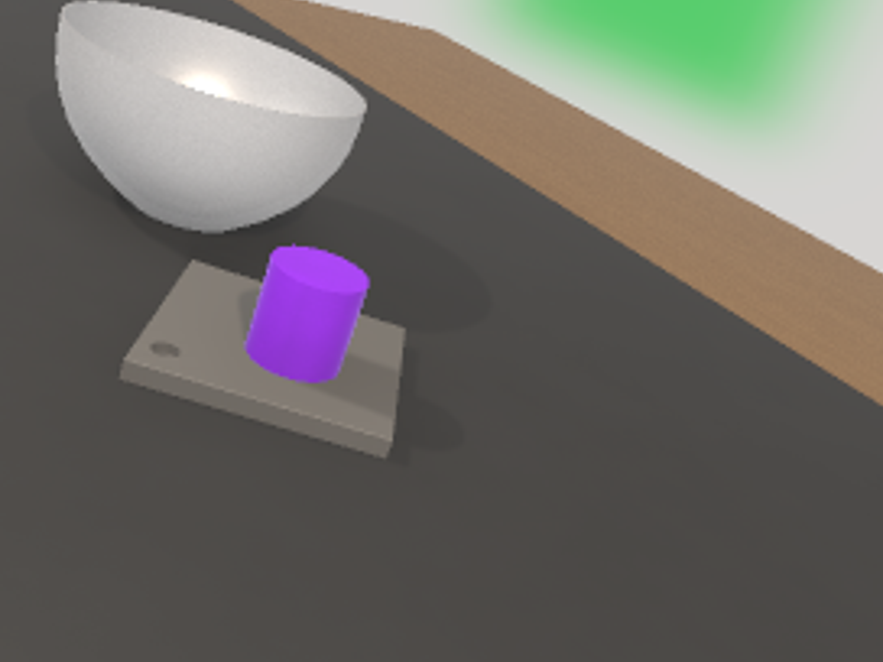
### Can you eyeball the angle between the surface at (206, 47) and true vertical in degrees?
5 deg

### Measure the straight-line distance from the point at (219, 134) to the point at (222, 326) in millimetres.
102 mm

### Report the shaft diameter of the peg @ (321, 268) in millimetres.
44 mm

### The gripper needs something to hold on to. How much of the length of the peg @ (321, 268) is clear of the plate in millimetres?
45 mm

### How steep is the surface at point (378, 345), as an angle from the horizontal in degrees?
0 deg

